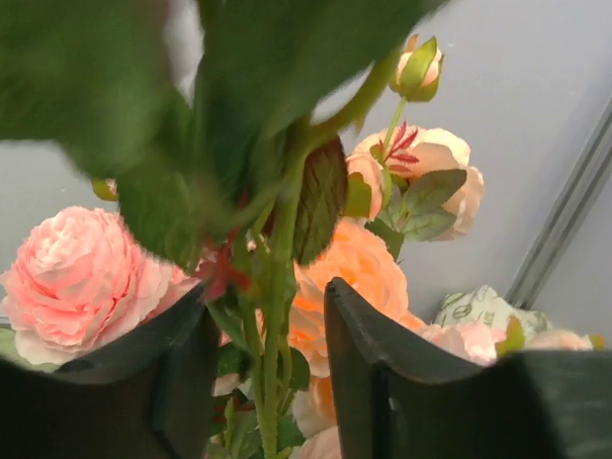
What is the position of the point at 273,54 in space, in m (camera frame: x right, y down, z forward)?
(-0.006, -0.030, 0.075)

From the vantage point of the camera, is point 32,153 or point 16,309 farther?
point 32,153

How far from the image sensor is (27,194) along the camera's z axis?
574mm

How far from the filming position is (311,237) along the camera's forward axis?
0.12 metres

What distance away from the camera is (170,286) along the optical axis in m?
0.20

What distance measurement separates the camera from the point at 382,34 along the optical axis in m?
0.07

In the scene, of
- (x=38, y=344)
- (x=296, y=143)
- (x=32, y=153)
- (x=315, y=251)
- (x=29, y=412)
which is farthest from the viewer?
(x=32, y=153)

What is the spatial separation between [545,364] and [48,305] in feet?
0.63

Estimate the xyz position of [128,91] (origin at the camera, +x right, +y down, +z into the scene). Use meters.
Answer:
(-0.029, -0.023, 0.071)

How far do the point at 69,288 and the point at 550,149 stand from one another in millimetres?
623

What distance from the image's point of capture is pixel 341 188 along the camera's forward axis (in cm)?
11.4

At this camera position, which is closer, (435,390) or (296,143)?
(435,390)

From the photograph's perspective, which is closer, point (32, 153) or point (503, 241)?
point (32, 153)

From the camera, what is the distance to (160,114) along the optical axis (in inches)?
3.08

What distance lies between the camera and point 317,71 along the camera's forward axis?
76mm

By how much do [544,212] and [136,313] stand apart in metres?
0.65

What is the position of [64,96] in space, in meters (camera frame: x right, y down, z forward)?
(-0.038, -0.021, 0.066)

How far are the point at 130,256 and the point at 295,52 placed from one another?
14.9cm

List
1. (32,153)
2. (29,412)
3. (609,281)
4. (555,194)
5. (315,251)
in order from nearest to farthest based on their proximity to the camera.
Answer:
(29,412)
(315,251)
(32,153)
(609,281)
(555,194)

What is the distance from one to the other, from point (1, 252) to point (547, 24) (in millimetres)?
785

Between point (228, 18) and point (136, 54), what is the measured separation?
0.66 inches

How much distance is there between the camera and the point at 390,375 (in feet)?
0.22

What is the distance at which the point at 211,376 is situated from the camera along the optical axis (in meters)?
0.12
